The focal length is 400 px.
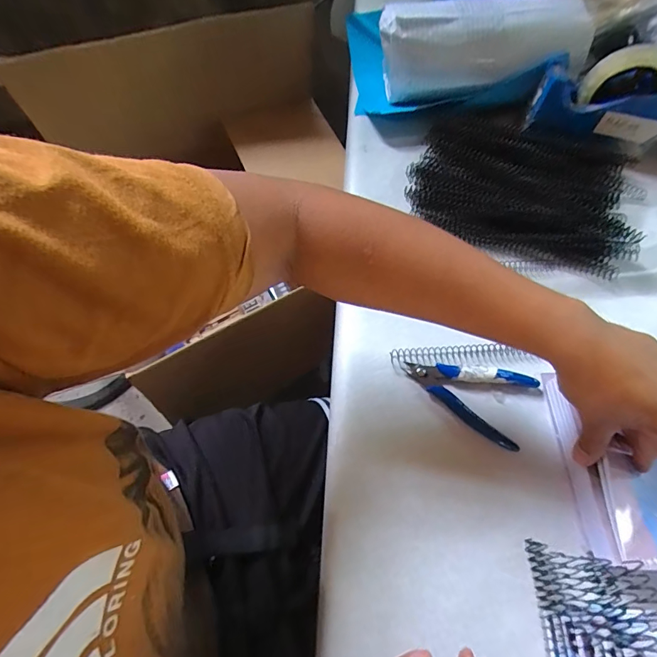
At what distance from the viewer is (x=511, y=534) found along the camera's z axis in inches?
12.82

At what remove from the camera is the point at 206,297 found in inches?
8.26

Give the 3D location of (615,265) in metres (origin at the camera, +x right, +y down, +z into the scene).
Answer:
(0.318, -0.069, 0.412)

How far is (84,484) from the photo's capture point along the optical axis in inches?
9.00

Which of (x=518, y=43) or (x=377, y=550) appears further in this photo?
(x=518, y=43)

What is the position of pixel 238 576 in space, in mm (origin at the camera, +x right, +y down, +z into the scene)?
(-84, 239, 414)

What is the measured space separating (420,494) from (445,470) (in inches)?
1.18

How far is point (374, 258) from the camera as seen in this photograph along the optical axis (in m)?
0.242

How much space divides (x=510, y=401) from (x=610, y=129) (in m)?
0.373

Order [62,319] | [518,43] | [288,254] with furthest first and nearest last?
[518,43] → [288,254] → [62,319]

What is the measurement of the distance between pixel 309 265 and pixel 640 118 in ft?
1.583

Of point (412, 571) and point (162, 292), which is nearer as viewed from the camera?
point (162, 292)

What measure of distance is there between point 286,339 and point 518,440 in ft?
0.957

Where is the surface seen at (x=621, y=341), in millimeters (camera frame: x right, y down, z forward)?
(189, 8, 242)

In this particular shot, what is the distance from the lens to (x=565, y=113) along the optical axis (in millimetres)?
453

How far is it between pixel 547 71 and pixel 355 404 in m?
0.459

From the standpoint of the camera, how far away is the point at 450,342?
381 millimetres

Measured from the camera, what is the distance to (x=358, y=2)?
63.9cm

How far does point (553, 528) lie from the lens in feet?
1.066

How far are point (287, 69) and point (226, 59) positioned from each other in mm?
87

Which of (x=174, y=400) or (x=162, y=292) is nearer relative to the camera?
(x=162, y=292)

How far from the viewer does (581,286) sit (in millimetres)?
408

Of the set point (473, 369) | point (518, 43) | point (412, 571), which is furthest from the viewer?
point (518, 43)
